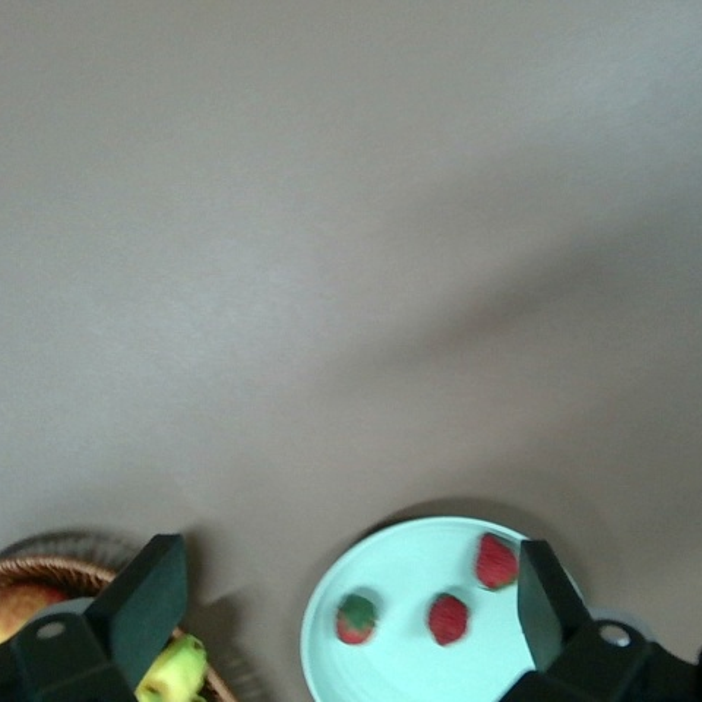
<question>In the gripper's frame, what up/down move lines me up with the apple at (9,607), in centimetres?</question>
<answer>In the gripper frame, the vertical correction needed to align with the apple at (9,607) is 11.3 cm down.</answer>
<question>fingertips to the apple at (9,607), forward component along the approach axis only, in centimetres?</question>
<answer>18.3 cm.</answer>
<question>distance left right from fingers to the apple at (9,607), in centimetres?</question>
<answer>Looks like 23.1 cm to the left.</answer>
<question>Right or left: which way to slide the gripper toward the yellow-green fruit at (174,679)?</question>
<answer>Left, as far as I can tell.</answer>
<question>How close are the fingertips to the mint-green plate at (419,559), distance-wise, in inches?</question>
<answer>approx 10.1 in</answer>
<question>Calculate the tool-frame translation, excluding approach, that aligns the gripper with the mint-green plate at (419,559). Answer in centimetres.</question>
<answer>The in-plane displacement from the gripper axis to the mint-green plate at (419,559) amounts to 3.1 cm to the right and 10.3 cm down.</answer>
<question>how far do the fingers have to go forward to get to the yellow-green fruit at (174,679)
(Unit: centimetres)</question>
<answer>17.8 cm along the approach axis.</answer>
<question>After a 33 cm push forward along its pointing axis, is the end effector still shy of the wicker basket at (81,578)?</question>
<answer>No.</answer>
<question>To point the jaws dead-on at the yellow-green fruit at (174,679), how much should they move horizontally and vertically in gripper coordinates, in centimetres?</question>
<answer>Go 12.6 cm to the left and 15.8 cm down.</answer>
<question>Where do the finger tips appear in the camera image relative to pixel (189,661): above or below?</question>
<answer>The finger tips appear above pixel (189,661) in the camera image.</answer>
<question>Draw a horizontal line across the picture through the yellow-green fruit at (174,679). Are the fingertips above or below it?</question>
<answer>The fingertips appear above the yellow-green fruit at (174,679) in the picture.</answer>
